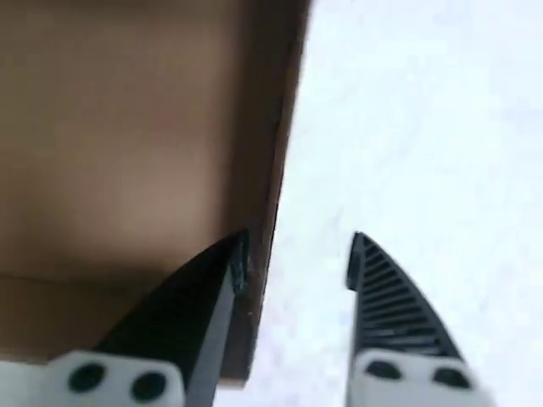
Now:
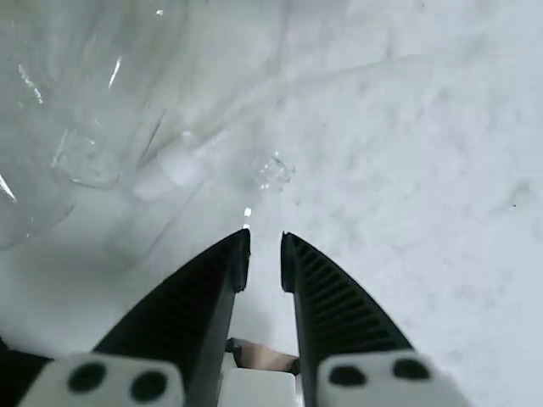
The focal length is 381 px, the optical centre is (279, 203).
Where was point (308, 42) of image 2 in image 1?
hidden
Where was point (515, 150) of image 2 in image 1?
out of view
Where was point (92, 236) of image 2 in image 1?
out of view
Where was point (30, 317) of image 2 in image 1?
out of view
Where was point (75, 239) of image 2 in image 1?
out of view
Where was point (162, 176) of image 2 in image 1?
out of view
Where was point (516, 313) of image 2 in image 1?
out of view
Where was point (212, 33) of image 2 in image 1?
hidden
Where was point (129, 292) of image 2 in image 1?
out of view
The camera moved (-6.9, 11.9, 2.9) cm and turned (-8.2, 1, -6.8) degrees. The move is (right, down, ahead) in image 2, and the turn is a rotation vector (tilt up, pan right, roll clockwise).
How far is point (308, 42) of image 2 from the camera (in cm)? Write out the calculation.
Match in image 1: hidden, so can't triangulate
Depth: about 17.5 cm
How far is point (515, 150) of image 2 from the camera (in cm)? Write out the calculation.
Match in image 1: out of view, so can't triangulate
Depth: about 18.9 cm
